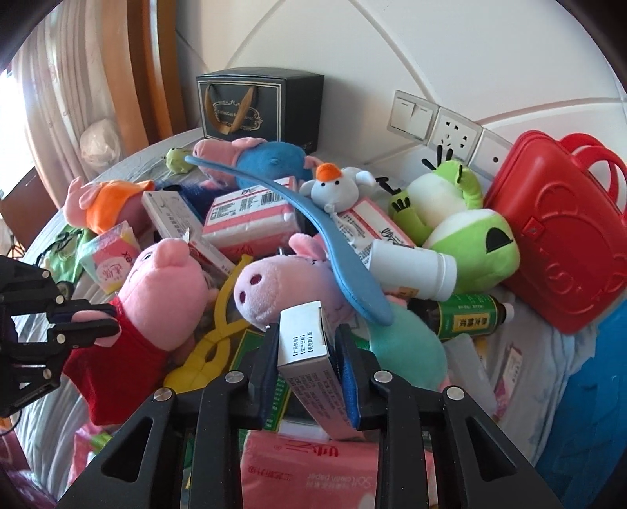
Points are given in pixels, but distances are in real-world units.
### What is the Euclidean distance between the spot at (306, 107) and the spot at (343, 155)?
5.4 inches

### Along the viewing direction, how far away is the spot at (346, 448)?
4.3 inches

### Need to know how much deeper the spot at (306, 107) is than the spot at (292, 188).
4.5 inches

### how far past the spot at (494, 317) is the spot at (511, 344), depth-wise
1.3 inches

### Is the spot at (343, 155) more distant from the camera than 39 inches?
no

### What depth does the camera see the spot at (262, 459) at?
3.7 inches

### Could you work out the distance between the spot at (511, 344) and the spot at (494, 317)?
3.9 inches

